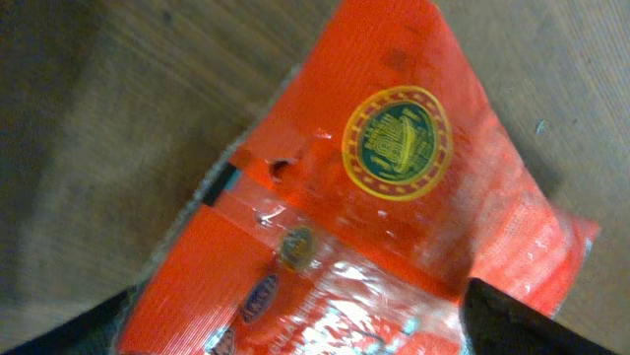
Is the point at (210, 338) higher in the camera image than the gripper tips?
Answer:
No.
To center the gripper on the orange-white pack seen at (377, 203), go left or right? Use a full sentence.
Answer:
To center on the orange-white pack seen at (377, 203), the arm must translate right.
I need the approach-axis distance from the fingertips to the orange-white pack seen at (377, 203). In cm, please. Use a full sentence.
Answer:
The along-axis distance from the fingertips to the orange-white pack seen at (377, 203) works out to 1 cm.
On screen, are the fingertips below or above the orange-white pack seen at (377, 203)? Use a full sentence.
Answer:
In the photo, the fingertips are below the orange-white pack seen at (377, 203).
